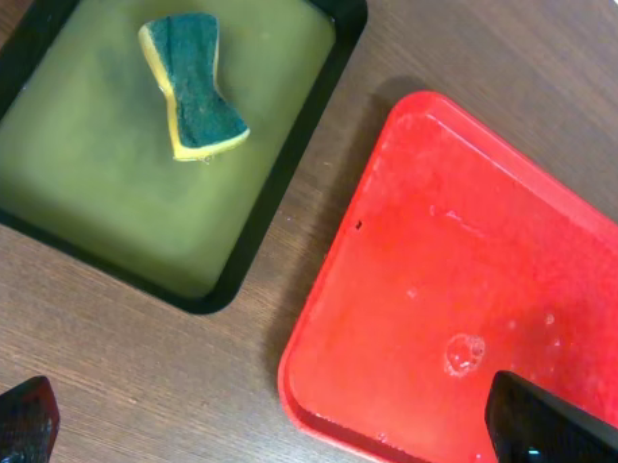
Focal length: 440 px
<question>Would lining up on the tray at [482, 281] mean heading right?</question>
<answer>yes</answer>
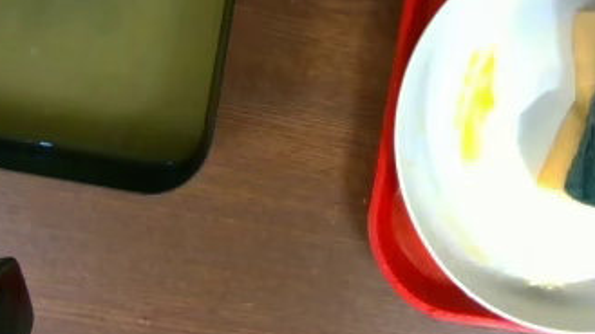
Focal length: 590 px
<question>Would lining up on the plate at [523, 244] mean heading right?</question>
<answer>yes</answer>
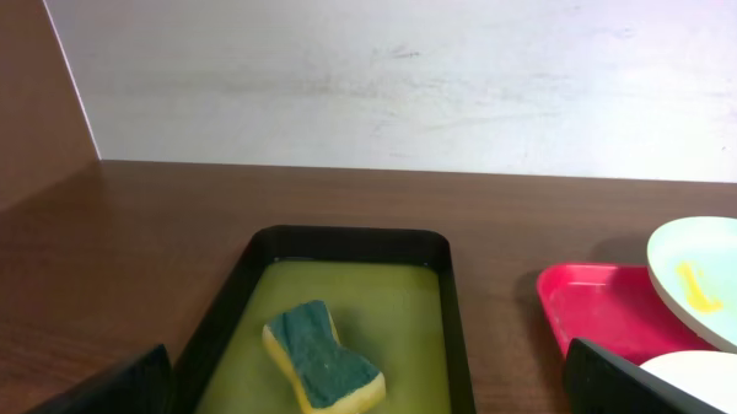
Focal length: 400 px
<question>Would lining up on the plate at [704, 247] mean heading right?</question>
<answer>yes</answer>
